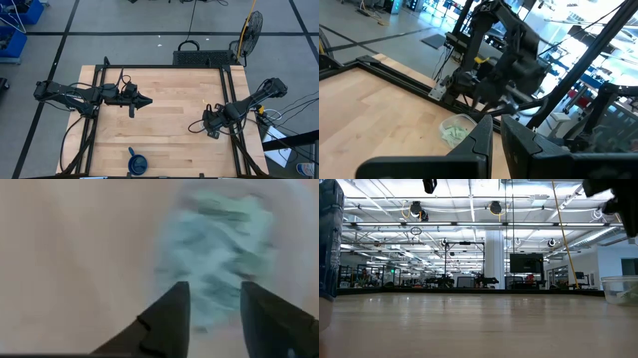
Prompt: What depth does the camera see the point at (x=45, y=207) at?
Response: 23.3cm

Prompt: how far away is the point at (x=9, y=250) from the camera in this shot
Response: 24.6cm

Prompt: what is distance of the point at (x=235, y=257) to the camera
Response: 23.0cm

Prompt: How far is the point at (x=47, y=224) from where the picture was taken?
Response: 23.7cm

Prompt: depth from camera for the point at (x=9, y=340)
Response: 27.1cm

